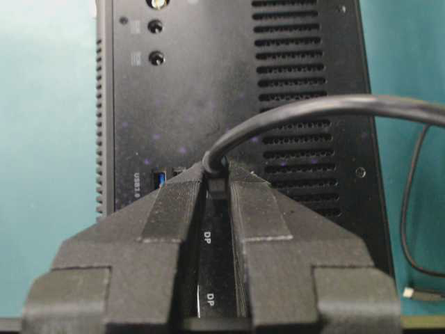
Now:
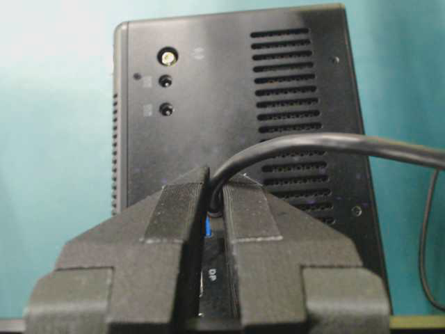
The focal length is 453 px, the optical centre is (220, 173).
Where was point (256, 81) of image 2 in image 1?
[255, 29]
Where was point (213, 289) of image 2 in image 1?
[207, 252]
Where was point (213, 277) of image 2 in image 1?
[208, 241]
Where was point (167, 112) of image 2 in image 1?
[157, 61]
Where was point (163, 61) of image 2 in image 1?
[153, 4]
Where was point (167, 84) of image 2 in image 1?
[157, 30]
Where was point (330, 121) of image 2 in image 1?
[335, 76]
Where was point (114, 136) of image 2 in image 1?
[98, 87]
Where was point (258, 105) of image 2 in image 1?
[257, 56]
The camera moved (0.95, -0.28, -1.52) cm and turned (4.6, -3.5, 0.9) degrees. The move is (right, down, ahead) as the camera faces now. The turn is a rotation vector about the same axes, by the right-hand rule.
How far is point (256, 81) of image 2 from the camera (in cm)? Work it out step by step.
In image 1: (255, 29)
Lens distortion: small
Corrected for the turn = (255, 29) rotated by (-4.6, 3.5, -0.9) degrees = (280, 67)
Disparity in x = 280 − 256 = 24 px
Pixels from centre = 280 − 220 = 60 px
Depth = (focal length × move right − pixels from centre × move ahead) ÷ disparity = (453 × 0.95 − 60 × (-1.52)) ÷ 24 = (430.35 − (-91.2)) ÷ 24 = 521.55 ÷ 24 = 21.7 cm
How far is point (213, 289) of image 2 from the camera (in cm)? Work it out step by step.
In image 1: (207, 252)
Lens distortion: small
Corrected for the turn = (207, 252) rotated by (-4.6, 3.5, -0.9) degrees = (236, 290)
Disparity in x = 236 − 213 = 23 px
Pixels from centre = 236 − 220 = 16 px
Depth = (focal length × move right − pixels from centre × move ahead) ÷ disparity = (453 × 0.95 − 16 × (-1.52)) ÷ 23 = (430.35 − (-24.32)) ÷ 23 = 454.67 ÷ 23 = 19.8 cm
